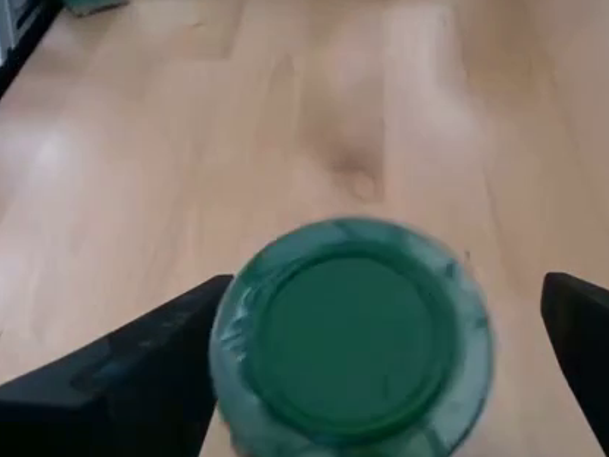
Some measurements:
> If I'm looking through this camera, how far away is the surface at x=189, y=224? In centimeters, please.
22.7 cm
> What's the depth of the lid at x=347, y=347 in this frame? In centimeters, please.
7.4 cm
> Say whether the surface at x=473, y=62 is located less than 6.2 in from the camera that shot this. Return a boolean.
false
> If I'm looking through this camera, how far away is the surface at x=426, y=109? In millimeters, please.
248 mm
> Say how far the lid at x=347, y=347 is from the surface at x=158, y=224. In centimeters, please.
17.4 cm
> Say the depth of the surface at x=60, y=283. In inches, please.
8.6 in
